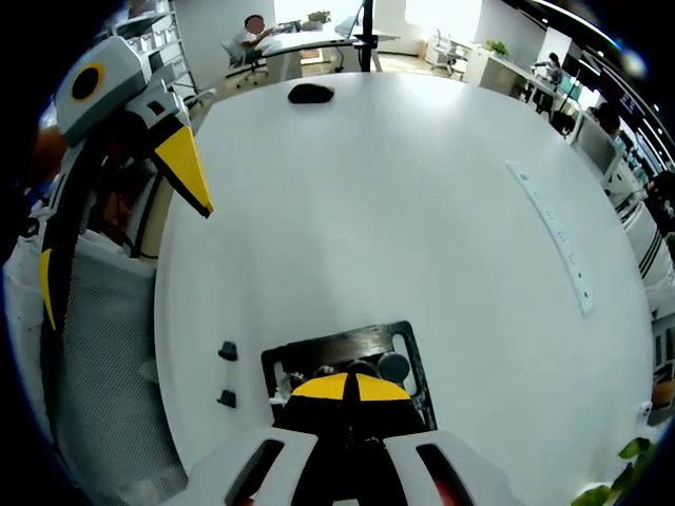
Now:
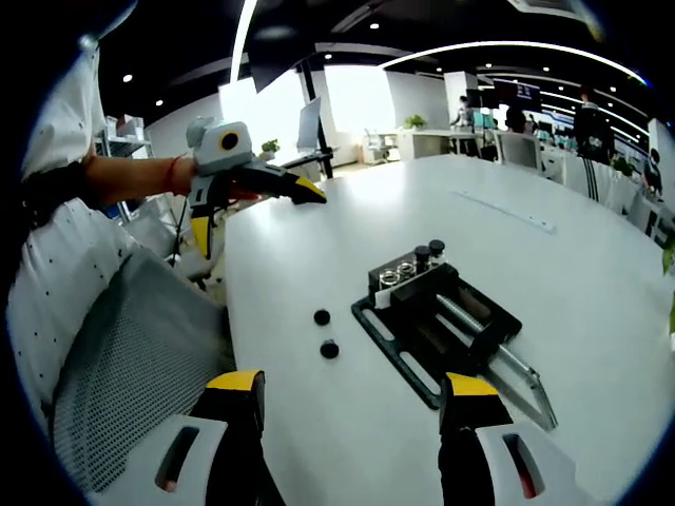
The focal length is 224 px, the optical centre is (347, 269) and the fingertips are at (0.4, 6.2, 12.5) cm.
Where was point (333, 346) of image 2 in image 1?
[233, 396]
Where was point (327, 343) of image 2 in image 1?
[229, 390]
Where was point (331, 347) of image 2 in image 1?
[231, 397]
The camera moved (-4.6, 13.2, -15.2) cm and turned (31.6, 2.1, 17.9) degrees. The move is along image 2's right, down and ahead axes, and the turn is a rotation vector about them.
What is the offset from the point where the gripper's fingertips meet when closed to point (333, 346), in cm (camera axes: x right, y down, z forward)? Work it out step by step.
Same point in image 1: (233, 396)
Lens distortion: too large to triangulate
Estimated depth: about 21.1 cm
Right of the camera: about -1.3 cm
Down from the camera: about 7.5 cm
Offset = (right, down, depth) - fingertips = (-1.3, 7.5, 21.1) - (0.4, 6.2, 12.5) = (-1.7, 1.3, 8.6) cm
Between the fingers? no
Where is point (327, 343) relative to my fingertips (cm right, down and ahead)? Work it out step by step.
Same point in image 1: (229, 390)
Lens distortion: too large to triangulate
Estimated depth: about 21.2 cm
Right of the camera: about -1.9 cm
Down from the camera: about 7.2 cm
Offset = (right, down, depth) - fingertips = (-1.9, 7.2, 21.2) - (0.4, 6.2, 12.5) = (-2.3, 1.0, 8.7) cm
Between the fingers? no
